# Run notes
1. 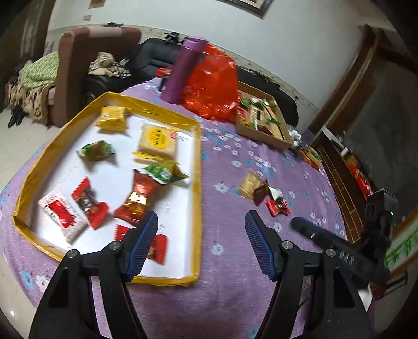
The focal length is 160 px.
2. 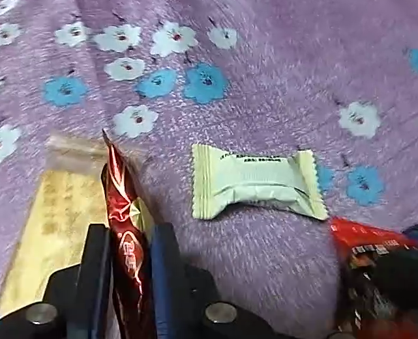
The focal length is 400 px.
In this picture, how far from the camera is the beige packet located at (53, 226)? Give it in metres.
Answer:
0.144 meters.
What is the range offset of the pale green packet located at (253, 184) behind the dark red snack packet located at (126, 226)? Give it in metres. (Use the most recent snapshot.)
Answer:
0.037 meters.
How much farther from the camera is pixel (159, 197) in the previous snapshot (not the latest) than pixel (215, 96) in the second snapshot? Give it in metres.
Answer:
0.034 meters.
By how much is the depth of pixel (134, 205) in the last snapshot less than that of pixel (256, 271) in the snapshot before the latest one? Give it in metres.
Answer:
0.077 meters.
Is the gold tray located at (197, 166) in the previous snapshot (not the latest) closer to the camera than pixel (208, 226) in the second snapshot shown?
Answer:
No.
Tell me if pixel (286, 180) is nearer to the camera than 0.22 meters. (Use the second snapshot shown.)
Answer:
Yes.
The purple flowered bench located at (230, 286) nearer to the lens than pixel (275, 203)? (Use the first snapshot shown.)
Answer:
Yes.
